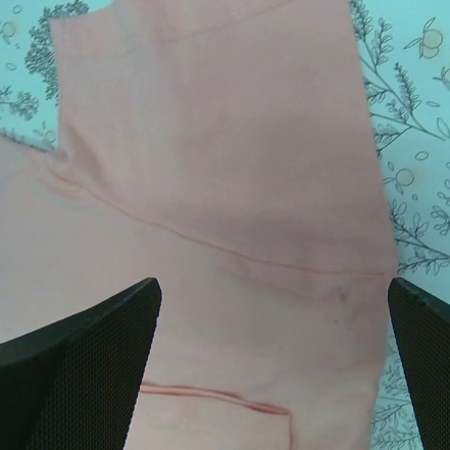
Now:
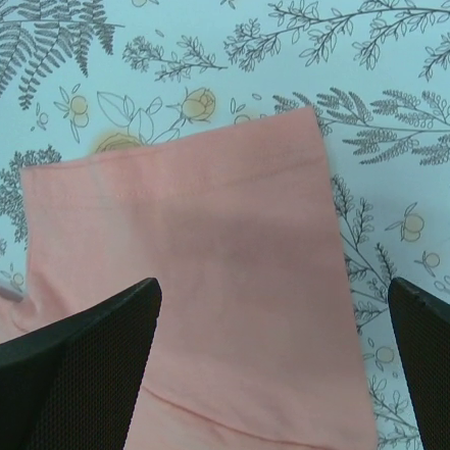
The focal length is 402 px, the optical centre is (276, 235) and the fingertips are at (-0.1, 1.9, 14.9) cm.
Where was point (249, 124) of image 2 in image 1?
out of view
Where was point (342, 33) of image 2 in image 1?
out of view
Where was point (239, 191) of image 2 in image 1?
[260, 21]
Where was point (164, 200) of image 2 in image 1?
[188, 36]
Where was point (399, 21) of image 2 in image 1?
out of view
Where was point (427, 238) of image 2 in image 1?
[445, 54]
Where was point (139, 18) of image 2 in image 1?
out of view
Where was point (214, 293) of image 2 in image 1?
[238, 127]
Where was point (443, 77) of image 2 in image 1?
out of view
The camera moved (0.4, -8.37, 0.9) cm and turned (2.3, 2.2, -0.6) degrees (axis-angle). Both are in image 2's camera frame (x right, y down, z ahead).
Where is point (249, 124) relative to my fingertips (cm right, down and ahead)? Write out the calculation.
Match in image 1: out of view, so can't triangulate
Depth by eye ≈ 20.7 cm
Right of the camera = (x - centre x) · depth / focal length = (249 - 276) · 20.7 / 402 = -1.4 cm
Down from the camera = (y - centre y) · depth / focal length = (124 - 235) · 20.7 / 402 = -5.7 cm
From the fingertips = (right, down, depth) - fingertips = (-1.4, -5.7, 20.7) - (-0.1, 1.9, 14.9) = (-1.3, -7.6, 5.8) cm
Between the fingers? no
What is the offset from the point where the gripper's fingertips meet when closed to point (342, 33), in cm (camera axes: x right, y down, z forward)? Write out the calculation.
Match in image 1: out of view, so can't triangulate
Depth by eye ≈ 19.3 cm
Right of the camera = (x - centre x) · depth / focal length = (342 - 276) · 19.3 / 402 = 3.2 cm
Down from the camera = (y - centre y) · depth / focal length = (33 - 235) · 19.3 / 402 = -9.7 cm
From the fingertips = (right, down, depth) - fingertips = (3.2, -9.7, 19.3) - (-0.1, 1.9, 14.9) = (3.3, -11.6, 4.4) cm
Between the fingers? no
